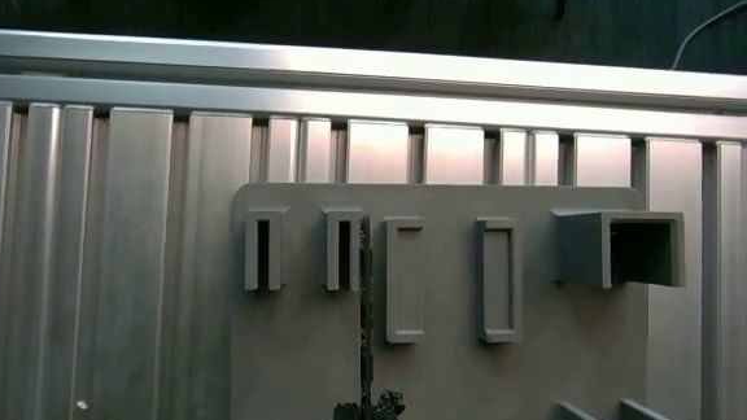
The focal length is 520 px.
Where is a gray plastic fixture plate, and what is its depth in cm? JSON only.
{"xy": [480, 396], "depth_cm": 25.0}
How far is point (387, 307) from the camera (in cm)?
23.9
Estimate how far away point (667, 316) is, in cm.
26.4
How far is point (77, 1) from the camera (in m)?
1.065
